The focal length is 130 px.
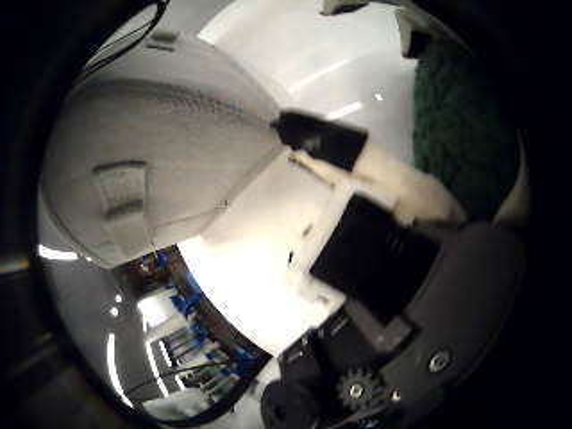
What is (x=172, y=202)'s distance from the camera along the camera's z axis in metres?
0.080

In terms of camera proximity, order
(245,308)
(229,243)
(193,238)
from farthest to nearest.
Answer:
(193,238) → (245,308) → (229,243)

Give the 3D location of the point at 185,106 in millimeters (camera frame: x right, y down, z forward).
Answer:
(-36, -38, 33)

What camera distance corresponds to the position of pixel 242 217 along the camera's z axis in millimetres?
139

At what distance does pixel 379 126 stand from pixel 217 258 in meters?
0.247

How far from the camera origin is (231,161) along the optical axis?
0.262 feet

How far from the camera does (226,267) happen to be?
0.601ft

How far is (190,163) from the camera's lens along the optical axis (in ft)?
0.196

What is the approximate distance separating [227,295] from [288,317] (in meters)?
0.135

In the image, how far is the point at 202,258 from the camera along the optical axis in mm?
231

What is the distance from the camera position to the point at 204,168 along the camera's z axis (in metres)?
0.071

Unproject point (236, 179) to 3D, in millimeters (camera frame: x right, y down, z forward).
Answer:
(-39, -26, 106)

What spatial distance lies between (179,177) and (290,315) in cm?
17.1

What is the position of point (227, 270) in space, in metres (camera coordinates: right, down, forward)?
(-0.085, 0.091, 0.183)

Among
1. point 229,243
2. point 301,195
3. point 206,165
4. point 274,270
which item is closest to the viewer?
point 206,165

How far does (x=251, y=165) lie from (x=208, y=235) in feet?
0.508

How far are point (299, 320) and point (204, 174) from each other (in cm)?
17.2

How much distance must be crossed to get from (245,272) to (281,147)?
14.8 cm

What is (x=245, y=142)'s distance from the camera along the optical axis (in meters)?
0.070

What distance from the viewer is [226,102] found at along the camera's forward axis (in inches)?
1.78

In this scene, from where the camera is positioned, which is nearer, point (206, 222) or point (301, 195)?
point (301, 195)

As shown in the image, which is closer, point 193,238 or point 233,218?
point 233,218

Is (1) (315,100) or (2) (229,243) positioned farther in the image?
(2) (229,243)
